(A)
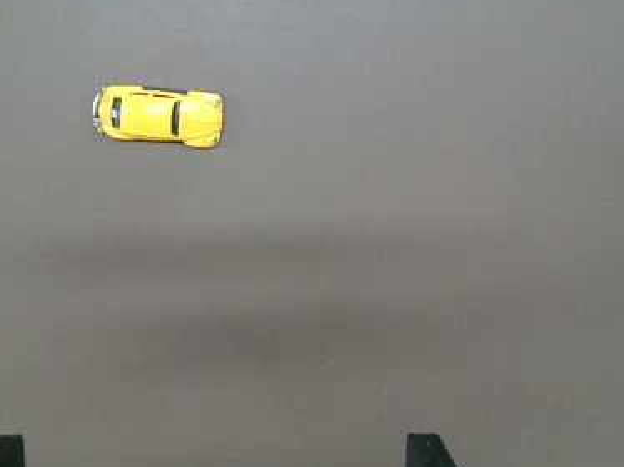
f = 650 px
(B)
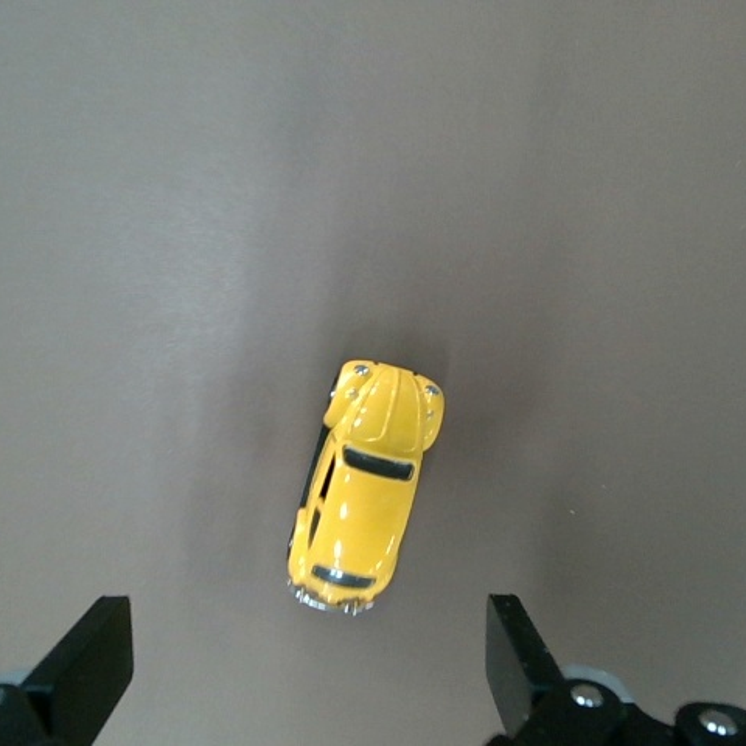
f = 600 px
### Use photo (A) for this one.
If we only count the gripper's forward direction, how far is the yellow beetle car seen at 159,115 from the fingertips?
39.4cm

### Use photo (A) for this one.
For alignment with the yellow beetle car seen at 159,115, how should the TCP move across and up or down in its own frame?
Left: 7.5cm, up: 10.1cm

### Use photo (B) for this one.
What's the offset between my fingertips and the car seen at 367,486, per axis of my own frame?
Right: 1.7cm, up: 1.9cm, forward: 5.8cm

